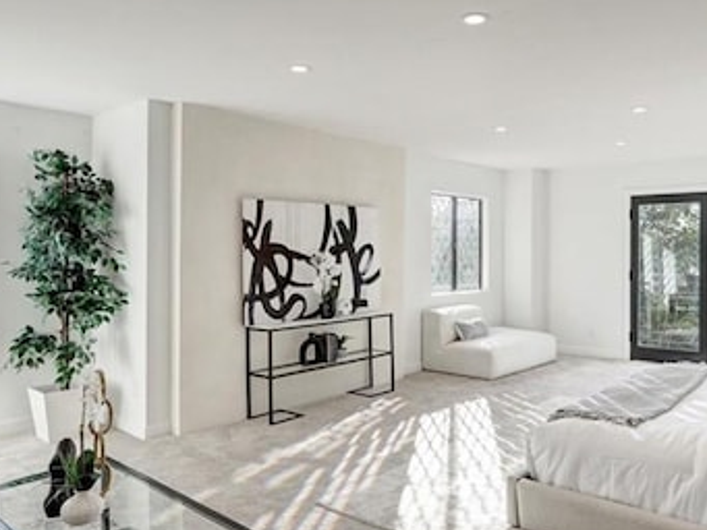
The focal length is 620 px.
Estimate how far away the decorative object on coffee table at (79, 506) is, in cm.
217.6
